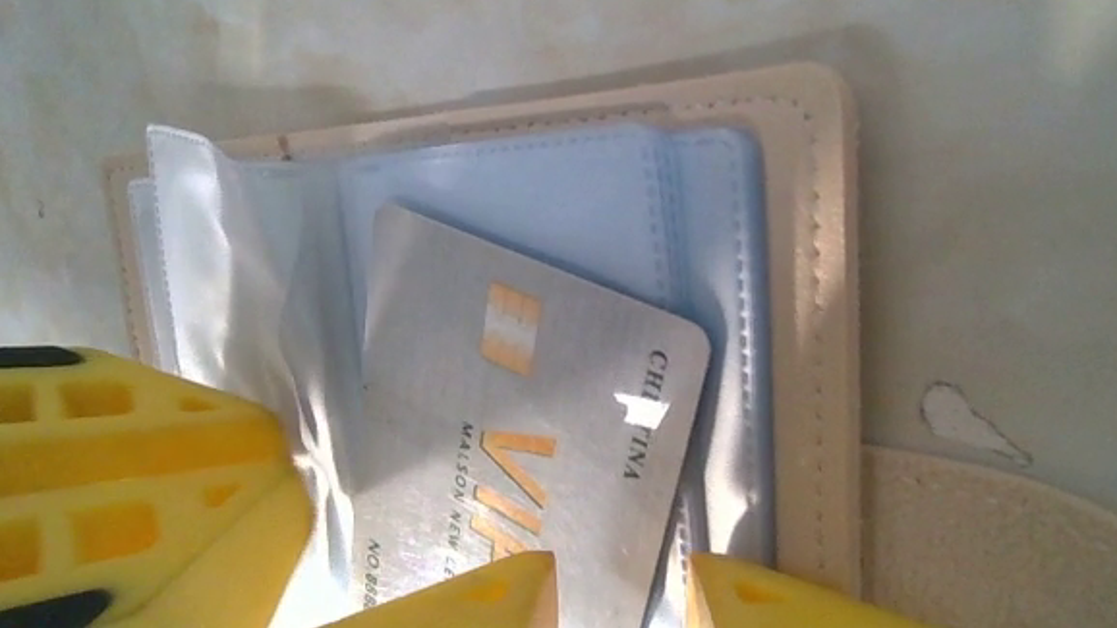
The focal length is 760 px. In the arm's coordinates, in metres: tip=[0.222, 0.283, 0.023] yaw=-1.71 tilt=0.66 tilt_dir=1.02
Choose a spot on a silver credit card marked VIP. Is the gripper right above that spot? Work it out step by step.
Silver credit card marked VIP: pixel (534, 393)
Going straight down, the gripper lands at: (645, 573)
Offset right in the image ≈ -0.016 m
Offset up in the image ≈ 0.022 m
Image right, in the arm's axes = (cos(yaw), sin(yaw)) = (cos(-1.71), sin(-1.71)) = (-0.139, -0.990)
Image up, in the arm's axes = (-sin(yaw), cos(yaw)) = (0.990, -0.139)
Move = offset right × image right + offset up × image up = -0.016 × (-0.139, -0.990) + 0.022 × (0.990, -0.139) = (0.024, 0.013) m
Target = tip + move = (0.222, 0.283) + (0.024, 0.013) = (0.246, 0.296) m
Distance to move = √(0.024² + 0.013²) = 0.027 m
Lined up (within 0.02 m)? 0.027 ≥ 0.02, so no
